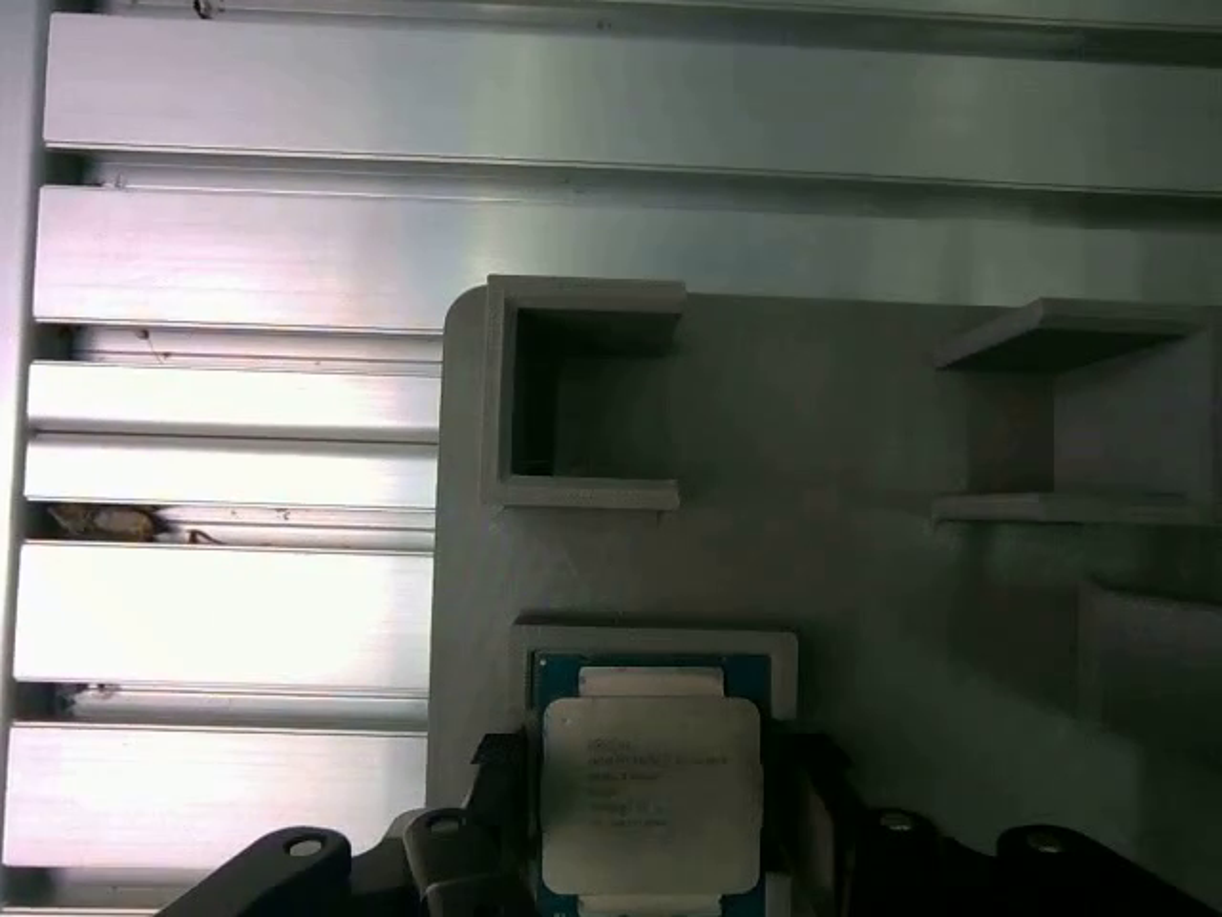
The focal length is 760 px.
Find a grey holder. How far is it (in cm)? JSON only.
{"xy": [566, 339], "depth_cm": 14.8}
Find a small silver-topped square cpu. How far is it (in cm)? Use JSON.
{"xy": [652, 807], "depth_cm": 14.5}
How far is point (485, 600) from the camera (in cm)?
16.0
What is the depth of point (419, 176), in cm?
17.2
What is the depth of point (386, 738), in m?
0.165
